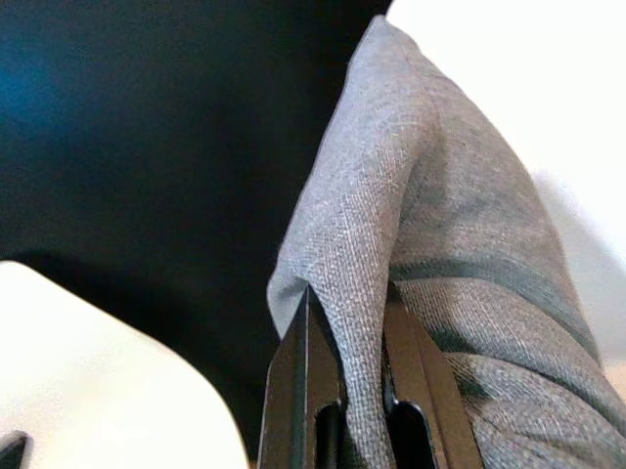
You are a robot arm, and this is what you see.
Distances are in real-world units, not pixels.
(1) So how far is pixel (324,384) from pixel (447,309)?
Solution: 5 centimeters
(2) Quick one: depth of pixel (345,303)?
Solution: 8 centimeters
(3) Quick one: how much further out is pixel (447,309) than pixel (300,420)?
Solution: 4 centimeters
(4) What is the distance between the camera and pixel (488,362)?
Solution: 9 centimeters
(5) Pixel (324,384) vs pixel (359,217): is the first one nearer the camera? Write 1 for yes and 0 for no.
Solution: 1
